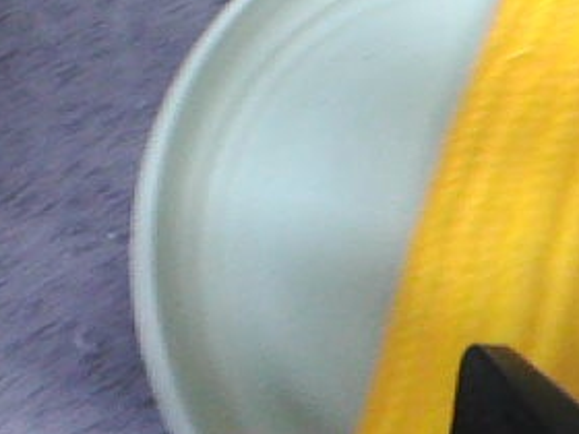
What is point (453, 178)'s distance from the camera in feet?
0.804

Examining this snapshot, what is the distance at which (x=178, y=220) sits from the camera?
0.260 meters

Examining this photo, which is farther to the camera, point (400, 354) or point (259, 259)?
point (259, 259)

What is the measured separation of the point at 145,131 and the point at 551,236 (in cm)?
11.2

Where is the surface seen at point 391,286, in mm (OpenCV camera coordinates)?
(27, 18, 276)

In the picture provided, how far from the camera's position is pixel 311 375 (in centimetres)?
27.0

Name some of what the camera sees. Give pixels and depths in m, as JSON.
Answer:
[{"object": "cob", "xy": [536, 195], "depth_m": 0.234}]

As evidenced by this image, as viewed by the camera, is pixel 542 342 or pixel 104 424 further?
pixel 104 424

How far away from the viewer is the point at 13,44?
0.916 feet

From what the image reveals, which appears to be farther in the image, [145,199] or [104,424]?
[104,424]

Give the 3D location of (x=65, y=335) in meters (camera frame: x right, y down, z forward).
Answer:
(-0.060, 0.032, 0.272)

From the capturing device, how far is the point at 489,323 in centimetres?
23.2

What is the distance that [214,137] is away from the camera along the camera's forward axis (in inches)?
10.43

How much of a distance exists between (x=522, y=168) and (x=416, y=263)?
34 mm

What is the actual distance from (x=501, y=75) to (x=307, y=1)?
0.184 ft

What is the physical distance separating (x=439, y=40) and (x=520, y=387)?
0.187 m

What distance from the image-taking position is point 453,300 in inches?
9.30

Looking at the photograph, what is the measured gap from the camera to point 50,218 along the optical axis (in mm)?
275
